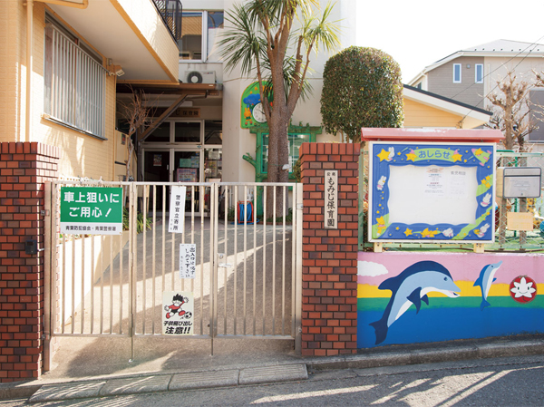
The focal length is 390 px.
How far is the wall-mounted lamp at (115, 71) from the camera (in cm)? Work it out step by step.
Opposite edges: (106, 68), (124, 72)
Physical size ≈ 41.5 cm
Size in pixels = √((124 − 106)² + (72 − 68)²) = 18 px
Distance from the camera = focal length × physical size / size in pixels = 390 × 41.5 / 18 = 899.2 cm
